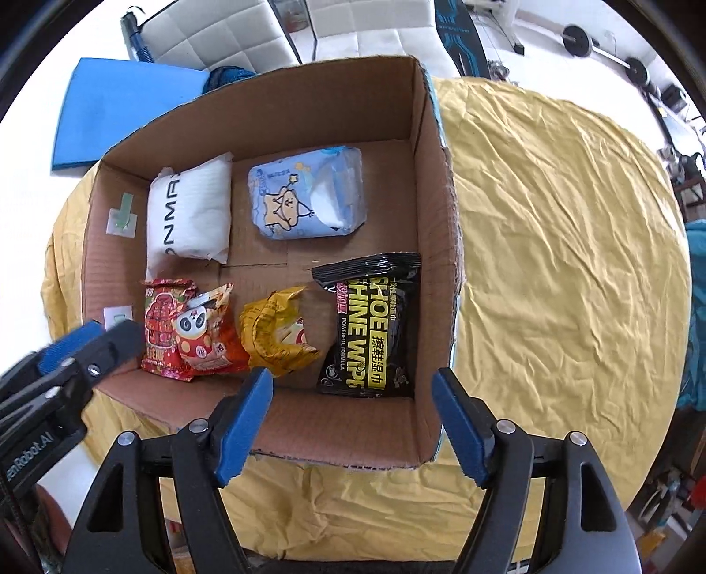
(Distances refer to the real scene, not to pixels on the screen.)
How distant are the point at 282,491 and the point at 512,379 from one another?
282mm

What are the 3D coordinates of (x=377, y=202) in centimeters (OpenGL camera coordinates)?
(2.3, 8.8, -23.7)

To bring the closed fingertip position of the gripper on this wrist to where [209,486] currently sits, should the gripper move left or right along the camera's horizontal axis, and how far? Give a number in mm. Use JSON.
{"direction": "left", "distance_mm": 36}

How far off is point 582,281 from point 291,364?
0.984 ft

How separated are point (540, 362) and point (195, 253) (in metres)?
0.344

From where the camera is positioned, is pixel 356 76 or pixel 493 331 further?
pixel 493 331

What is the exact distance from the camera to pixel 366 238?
0.240 metres

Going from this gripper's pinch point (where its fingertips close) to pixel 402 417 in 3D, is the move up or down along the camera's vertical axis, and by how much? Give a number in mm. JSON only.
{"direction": "down", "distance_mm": 51}

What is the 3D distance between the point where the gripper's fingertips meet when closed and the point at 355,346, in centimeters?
8.6

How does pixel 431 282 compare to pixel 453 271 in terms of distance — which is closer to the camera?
pixel 453 271

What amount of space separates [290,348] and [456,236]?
0.141 m

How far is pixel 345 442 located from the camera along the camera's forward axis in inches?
6.23

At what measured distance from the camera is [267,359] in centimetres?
19.6

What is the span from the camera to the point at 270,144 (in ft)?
0.768

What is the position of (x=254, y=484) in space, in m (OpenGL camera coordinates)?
(-0.118, -0.223, -0.264)

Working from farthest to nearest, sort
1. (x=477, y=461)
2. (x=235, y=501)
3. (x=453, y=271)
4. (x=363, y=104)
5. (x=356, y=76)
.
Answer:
(x=235, y=501) > (x=363, y=104) > (x=356, y=76) > (x=453, y=271) > (x=477, y=461)

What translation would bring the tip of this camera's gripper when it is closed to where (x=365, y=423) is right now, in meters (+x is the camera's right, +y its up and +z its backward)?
(0.009, -0.052, -0.054)

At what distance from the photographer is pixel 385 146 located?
0.766 ft

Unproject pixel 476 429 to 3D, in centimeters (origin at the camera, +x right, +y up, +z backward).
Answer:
(3.8, -3.9, -7.1)

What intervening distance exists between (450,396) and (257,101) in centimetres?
23.9

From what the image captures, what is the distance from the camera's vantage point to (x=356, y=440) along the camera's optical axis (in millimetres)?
160

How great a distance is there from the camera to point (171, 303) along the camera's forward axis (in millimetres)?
243

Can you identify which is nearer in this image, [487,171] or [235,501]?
[487,171]

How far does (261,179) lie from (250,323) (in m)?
0.123

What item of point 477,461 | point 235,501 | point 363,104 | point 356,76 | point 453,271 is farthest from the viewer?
point 235,501

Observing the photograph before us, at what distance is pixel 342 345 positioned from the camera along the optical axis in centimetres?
21.4

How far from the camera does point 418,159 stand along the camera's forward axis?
7.90 inches
